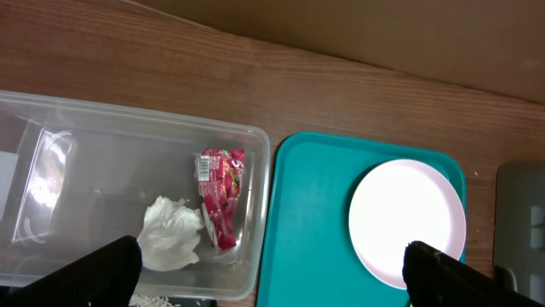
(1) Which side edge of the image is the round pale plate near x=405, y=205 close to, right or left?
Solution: Right.
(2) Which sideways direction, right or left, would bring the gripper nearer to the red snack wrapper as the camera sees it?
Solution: Left.
